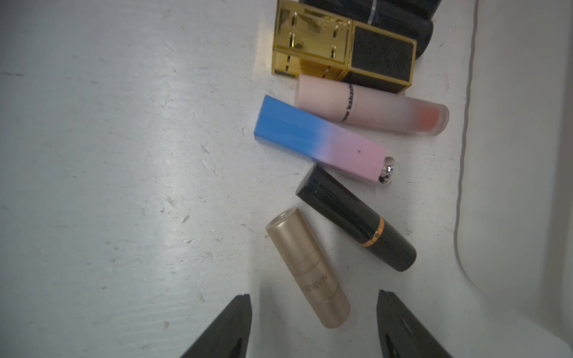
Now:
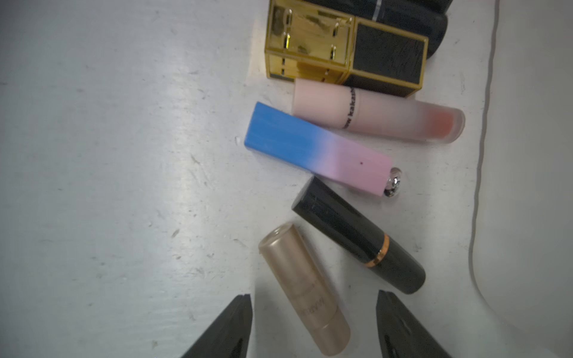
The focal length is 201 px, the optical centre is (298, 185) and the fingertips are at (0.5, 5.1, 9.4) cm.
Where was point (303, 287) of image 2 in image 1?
[307, 264]
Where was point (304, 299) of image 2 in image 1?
[308, 276]
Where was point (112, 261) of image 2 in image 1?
[125, 245]
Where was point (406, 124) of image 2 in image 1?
[397, 118]
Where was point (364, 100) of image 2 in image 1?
[361, 95]
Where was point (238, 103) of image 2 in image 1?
[245, 97]
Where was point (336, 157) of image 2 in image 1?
[337, 147]
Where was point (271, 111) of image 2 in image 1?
[278, 104]
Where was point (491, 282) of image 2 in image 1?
[475, 263]
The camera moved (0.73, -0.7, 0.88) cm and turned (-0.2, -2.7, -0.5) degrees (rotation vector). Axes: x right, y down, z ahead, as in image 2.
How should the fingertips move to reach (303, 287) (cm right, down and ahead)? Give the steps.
In image 1: (307, 264)
Lens distortion: small
Without the rotation = (307, 264) rotated by (0.2, 2.7, 0.5) degrees = (316, 264)
Parallax in y = 264 - 287 = -23 px
Pixels from centre = 264 - 185 = 79 px
Depth = (focal length · move down - pixels from centre · move ahead) / parallax = (201 · (-0.7) - 79 · 0.88) / (-23) = (-140.7 - 69.52) / (-23) = -210.22 / (-23) = 9.1 cm
Right of the camera ≈ 0.2 cm
Down from the camera ≈ 4.3 cm
From the fingertips = (right, down, depth) - fingertips = (0.2, 4.3, 9.1) - (0.5, 5.1, 9.4) = (-0.3, -0.8, -0.3) cm
Would the fingertips close on that exact spot? yes
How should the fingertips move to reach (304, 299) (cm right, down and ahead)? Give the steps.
In image 1: (308, 276)
Lens distortion: small
Without the rotation = (308, 276) rotated by (0.2, 2.7, 0.5) degrees = (317, 276)
Parallax in y = 276 - 299 = -23 px
Pixels from centre = 276 - 185 = 91 px
Depth = (focal length · move down - pixels from centre · move ahead) / parallax = (201 · (-0.7) - 91 · 0.88) / (-23) = (-140.7 - 80.08) / (-23) = -220.78 / (-23) = 9.6 cm
Right of the camera ≈ 0.3 cm
Down from the camera ≈ 5.1 cm
From the fingertips = (right, down, depth) - fingertips = (0.3, 5.1, 9.6) - (0.5, 5.1, 9.4) = (-0.2, 0.0, 0.2) cm
Would the fingertips close on that exact spot? yes
